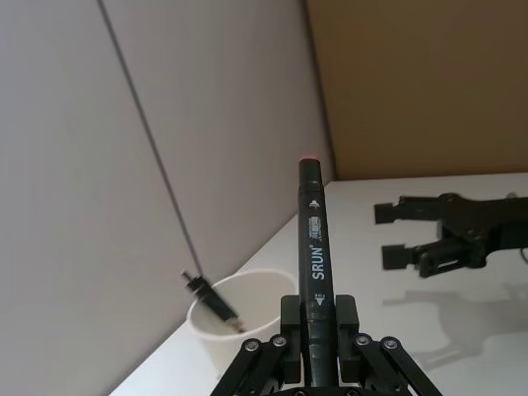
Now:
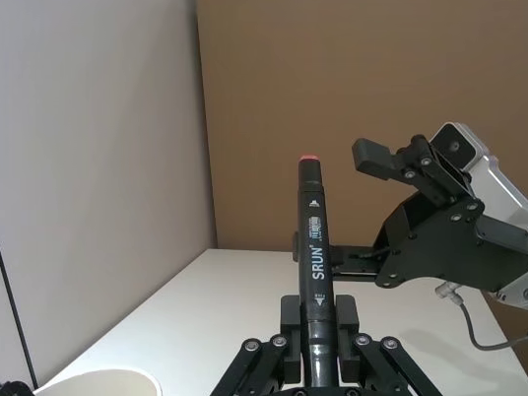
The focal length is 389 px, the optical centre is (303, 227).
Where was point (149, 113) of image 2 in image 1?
[263, 58]
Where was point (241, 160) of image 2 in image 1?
[352, 88]
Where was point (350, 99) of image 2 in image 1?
[462, 0]
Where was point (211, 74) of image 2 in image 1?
[314, 6]
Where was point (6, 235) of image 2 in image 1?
[172, 179]
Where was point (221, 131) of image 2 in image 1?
[329, 63]
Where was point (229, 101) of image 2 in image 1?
[334, 31]
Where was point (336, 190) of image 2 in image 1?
[452, 105]
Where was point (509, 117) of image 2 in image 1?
out of view
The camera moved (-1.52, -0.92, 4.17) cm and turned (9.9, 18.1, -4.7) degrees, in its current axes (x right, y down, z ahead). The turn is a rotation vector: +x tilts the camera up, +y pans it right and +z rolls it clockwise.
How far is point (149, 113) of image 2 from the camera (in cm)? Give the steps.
Same point in image 1: (263, 58)
Lens distortion: small
Without the rotation = (263, 58) rotated by (-9.9, -18.1, 4.7) degrees = (149, 116)
Disparity in y = 116 - 113 = 3 px, too small to triangulate
Estimated depth ≈ 59.4 cm
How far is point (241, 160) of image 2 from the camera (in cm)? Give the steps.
Same point in image 1: (352, 88)
Lens distortion: small
Without the rotation = (352, 88) rotated by (-9.9, -18.1, 4.7) degrees = (237, 159)
Disparity in x = 237 - 241 = -4 px, too small to triangulate
Estimated depth ≈ 76.2 cm
